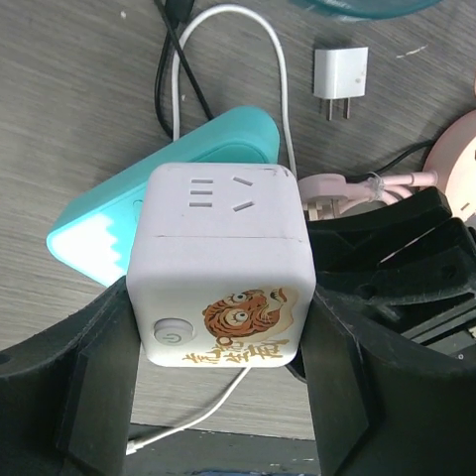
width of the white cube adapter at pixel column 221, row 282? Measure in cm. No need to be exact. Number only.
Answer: 5
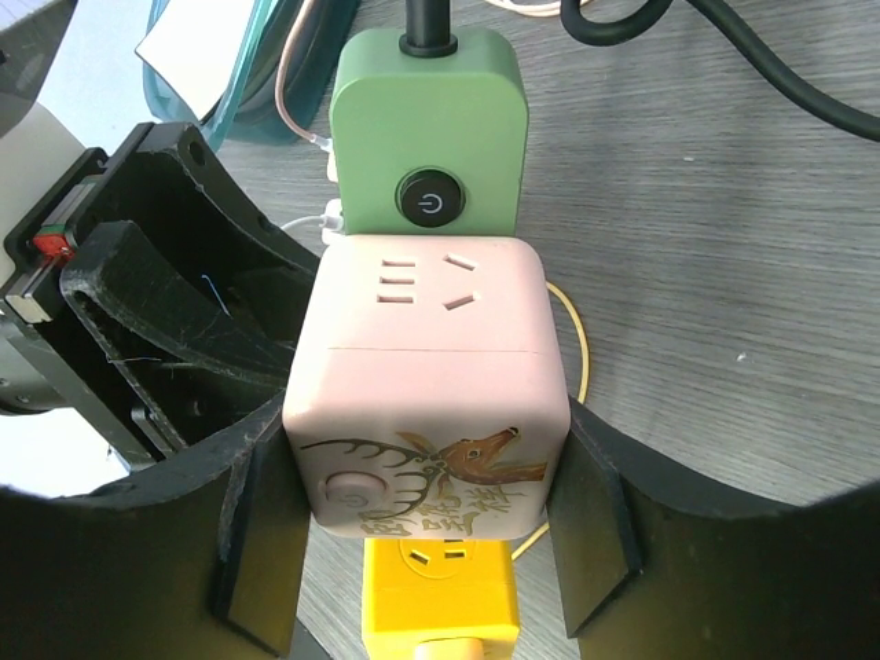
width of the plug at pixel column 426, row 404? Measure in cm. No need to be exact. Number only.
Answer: 5
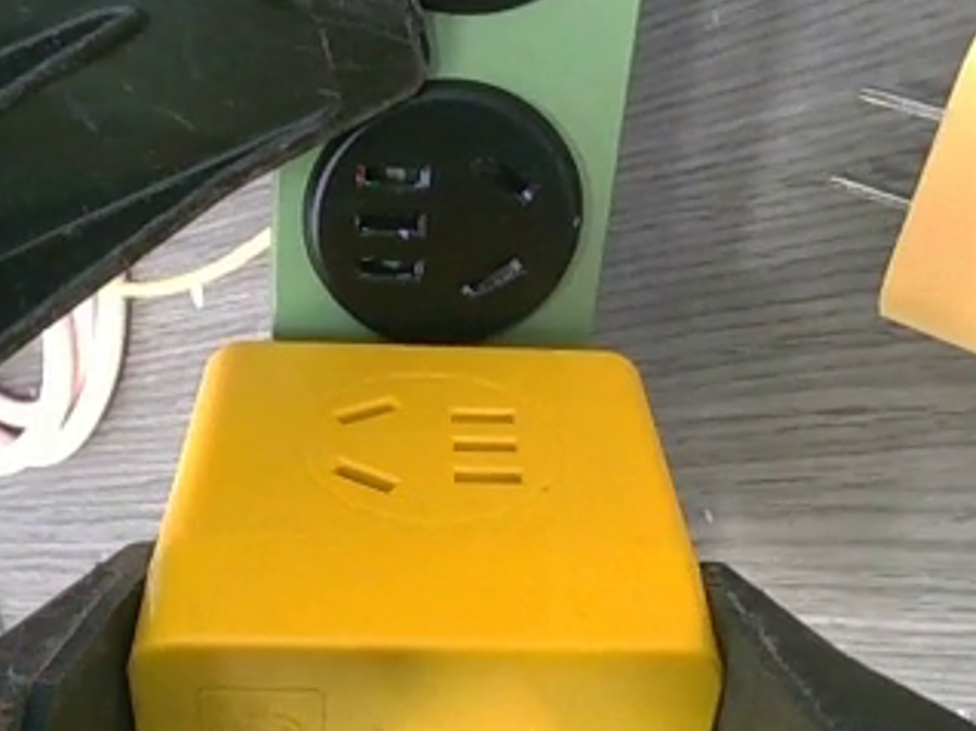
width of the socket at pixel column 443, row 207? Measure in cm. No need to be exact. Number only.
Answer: 4
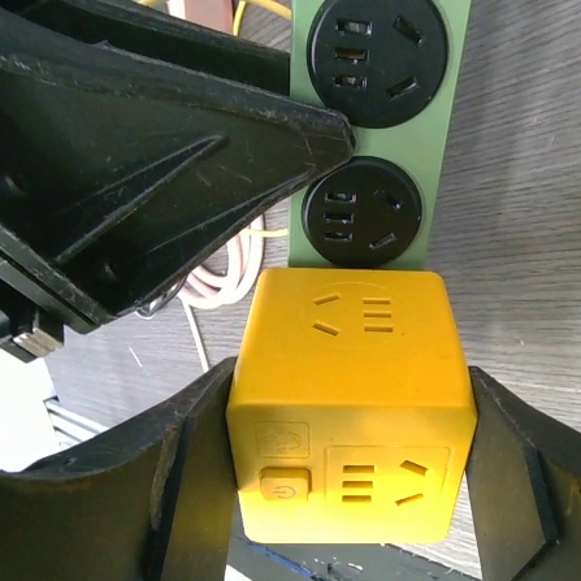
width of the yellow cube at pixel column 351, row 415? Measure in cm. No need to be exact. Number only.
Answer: 6
